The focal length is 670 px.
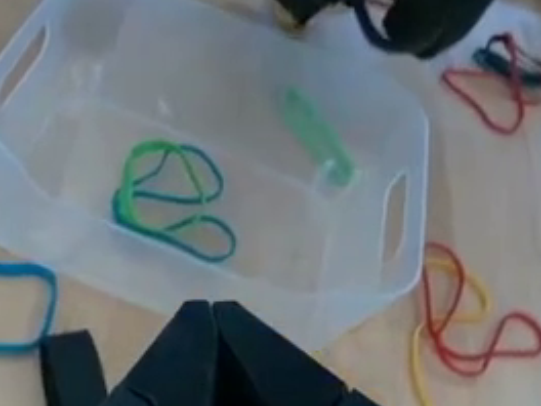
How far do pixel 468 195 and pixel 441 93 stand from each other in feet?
0.325

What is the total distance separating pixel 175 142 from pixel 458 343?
0.616ft

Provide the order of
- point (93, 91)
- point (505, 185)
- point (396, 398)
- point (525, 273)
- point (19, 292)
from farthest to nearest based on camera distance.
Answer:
point (505, 185), point (525, 273), point (93, 91), point (396, 398), point (19, 292)

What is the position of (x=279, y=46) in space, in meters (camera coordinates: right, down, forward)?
(0.003, -0.081, 0.354)

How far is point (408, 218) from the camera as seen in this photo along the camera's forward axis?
1.033ft

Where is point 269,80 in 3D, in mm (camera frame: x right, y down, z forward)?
(-2, -68, 383)

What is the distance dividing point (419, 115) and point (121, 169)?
0.154 meters

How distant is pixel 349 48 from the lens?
518mm

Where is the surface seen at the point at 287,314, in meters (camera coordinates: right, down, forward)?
(0.006, 0.047, 0.288)

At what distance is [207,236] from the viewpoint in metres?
0.351

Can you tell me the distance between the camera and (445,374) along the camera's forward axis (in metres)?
0.360

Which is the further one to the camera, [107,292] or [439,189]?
[439,189]

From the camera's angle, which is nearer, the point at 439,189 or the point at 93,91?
the point at 93,91

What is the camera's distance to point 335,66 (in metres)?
0.359

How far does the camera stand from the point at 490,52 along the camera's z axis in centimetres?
57.6

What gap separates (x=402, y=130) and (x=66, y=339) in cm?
20.2

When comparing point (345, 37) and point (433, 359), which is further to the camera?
point (345, 37)

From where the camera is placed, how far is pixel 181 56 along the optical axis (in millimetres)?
376

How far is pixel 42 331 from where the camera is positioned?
281mm

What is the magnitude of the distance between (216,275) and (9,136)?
149 millimetres

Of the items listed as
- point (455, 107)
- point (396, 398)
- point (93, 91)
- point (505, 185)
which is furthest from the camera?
point (455, 107)

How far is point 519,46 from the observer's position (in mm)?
604

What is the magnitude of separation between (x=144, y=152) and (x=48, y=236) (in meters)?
0.100
